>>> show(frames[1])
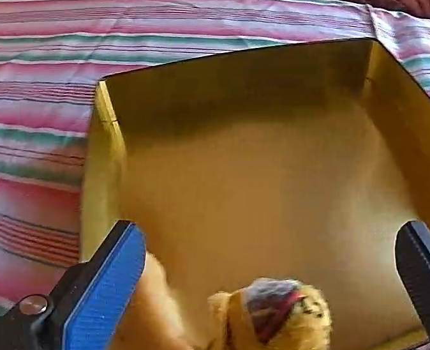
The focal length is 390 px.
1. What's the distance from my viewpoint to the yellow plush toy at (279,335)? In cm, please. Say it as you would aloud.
eighteen centimetres
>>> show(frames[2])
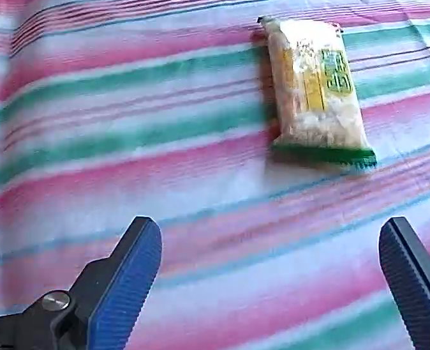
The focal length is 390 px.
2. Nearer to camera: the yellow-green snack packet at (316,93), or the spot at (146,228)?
the spot at (146,228)
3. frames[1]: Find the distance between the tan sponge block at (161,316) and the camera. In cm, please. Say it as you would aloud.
nineteen centimetres
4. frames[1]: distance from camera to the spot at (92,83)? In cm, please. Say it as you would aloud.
forty-one centimetres
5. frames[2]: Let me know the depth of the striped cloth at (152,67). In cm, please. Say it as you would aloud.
twenty-four centimetres
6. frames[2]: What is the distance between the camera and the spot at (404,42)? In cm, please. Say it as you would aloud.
twenty-six centimetres
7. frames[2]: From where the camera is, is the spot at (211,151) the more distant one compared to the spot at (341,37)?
no
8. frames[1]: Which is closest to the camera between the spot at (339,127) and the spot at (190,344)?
the spot at (190,344)
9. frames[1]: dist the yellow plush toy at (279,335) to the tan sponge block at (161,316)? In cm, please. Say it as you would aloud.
six centimetres
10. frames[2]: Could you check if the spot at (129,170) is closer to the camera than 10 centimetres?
no
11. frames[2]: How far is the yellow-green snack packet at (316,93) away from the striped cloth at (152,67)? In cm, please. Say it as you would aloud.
ten centimetres
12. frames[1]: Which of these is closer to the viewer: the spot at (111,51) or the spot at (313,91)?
the spot at (313,91)
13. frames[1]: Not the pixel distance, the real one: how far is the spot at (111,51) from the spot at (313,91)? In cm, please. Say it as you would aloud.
twenty-five centimetres
